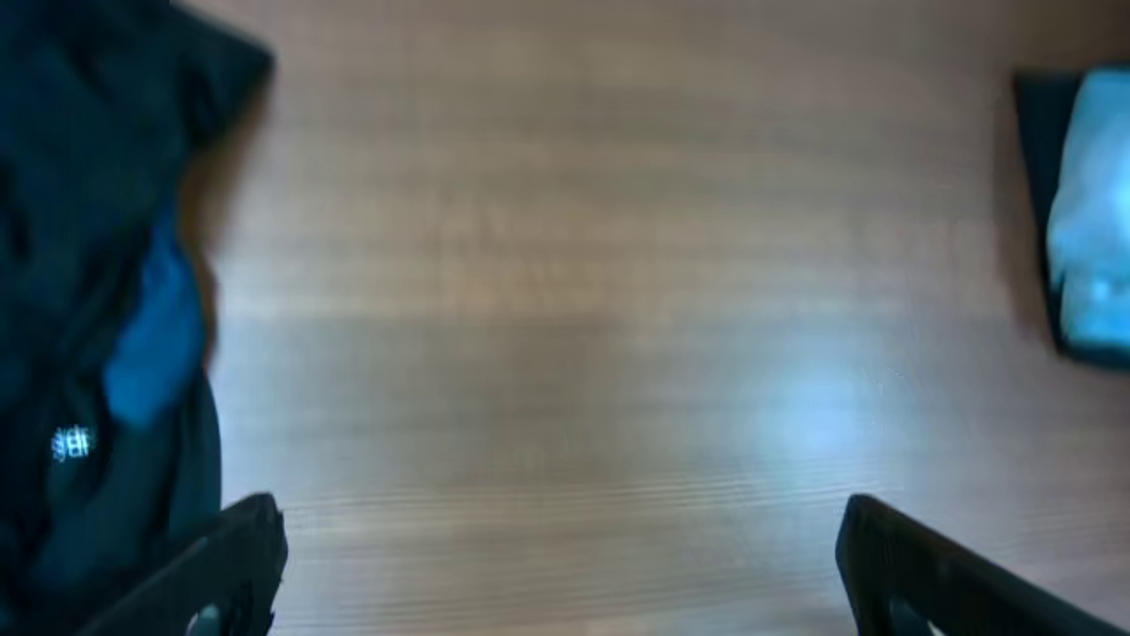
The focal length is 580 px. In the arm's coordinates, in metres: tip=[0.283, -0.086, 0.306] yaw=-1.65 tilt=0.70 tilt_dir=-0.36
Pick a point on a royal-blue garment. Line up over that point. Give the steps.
Royal-blue garment: pixel (159, 350)
Where the gripper would land: (459, 460)
Error right in the picture ≈ -0.185 m
Error up in the picture ≈ 0.064 m
Picture right, in the arm's axes = (cos(yaw), sin(yaw)) = (cos(-1.65), sin(-1.65)) = (-0.079, -0.997)
Picture up, in the arm's axes = (-sin(yaw), cos(yaw)) = (0.997, -0.079)
Move = error right × picture right + error up × picture up = -0.185 × (-0.079, -0.997) + 0.064 × (0.997, -0.079) = (0.078, 0.179) m
Goal = tip + move = (0.283, -0.086) + (0.078, 0.179) = (0.361, 0.093) m
Distance to move = √(0.078² + 0.179²) = 0.195 m
Already lined up (within 0.02 m)? 0.195 ≥ 0.02, so no
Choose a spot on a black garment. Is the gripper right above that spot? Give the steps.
Black garment: pixel (128, 80)
Where the gripper would land: (459, 460)
Error right in the picture ≈ -0.208 m
Error up in the picture ≈ 0.216 m
Picture right, in the arm's axes = (cos(yaw), sin(yaw)) = (cos(-1.65), sin(-1.65)) = (-0.079, -0.997)
Picture up, in the arm's axes = (-sin(yaw), cos(yaw)) = (0.997, -0.079)
Move = error right × picture right + error up × picture up = -0.208 × (-0.079, -0.997) + 0.216 × (0.997, -0.079) = (0.232, 0.190) m
Goal = tip + move = (0.283, -0.086) + (0.232, 0.190) = (0.515, 0.104) m
Distance to move = √(0.232² + 0.190²) = 0.300 m
Lined up (within 0.02 m)? 0.300 ≥ 0.02, so no
